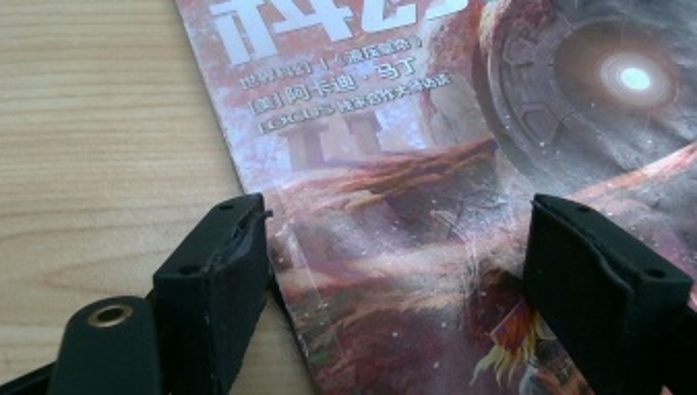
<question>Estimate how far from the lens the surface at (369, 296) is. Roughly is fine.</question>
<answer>4 inches</answer>
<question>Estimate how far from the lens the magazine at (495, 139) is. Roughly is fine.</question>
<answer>4 inches</answer>
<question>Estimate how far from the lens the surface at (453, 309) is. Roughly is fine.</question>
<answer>4 inches</answer>
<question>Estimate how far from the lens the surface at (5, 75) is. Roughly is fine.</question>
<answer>5 inches</answer>
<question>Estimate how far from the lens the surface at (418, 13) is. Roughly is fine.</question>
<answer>5 inches</answer>
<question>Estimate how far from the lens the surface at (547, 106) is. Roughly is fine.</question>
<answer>5 inches</answer>
